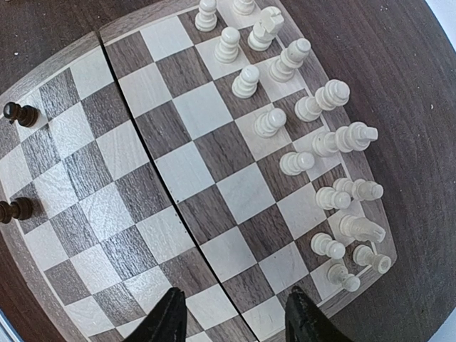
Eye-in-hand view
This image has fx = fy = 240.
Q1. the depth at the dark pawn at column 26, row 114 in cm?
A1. 12.1 cm

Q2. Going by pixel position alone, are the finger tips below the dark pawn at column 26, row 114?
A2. yes

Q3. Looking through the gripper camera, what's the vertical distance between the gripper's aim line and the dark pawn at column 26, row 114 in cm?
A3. up by 7.3 cm

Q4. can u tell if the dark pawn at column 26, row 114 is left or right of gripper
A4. left

